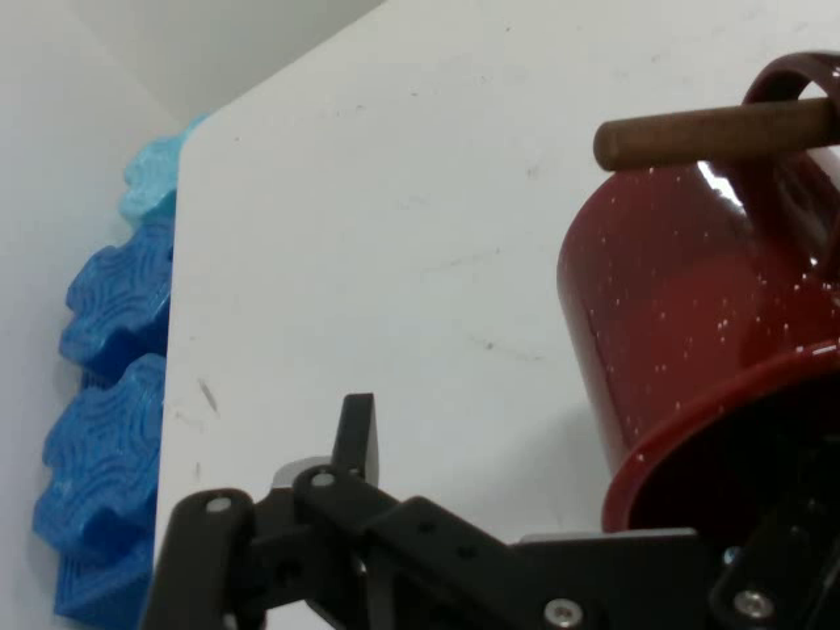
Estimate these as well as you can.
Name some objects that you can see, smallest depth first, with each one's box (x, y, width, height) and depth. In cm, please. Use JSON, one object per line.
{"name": "wooden stick", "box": [593, 98, 247, 73], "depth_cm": 15.4}
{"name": "red speckled mug", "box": [558, 52, 282, 490], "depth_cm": 17.2}
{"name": "blue plastic object", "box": [33, 354, 132, 210], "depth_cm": 48.5}
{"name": "blue plastic object", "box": [54, 536, 100, 94], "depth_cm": 50.1}
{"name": "blue plastic object", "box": [59, 218, 114, 165], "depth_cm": 59.9}
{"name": "blue plastic object", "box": [119, 116, 87, 110], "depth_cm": 72.0}

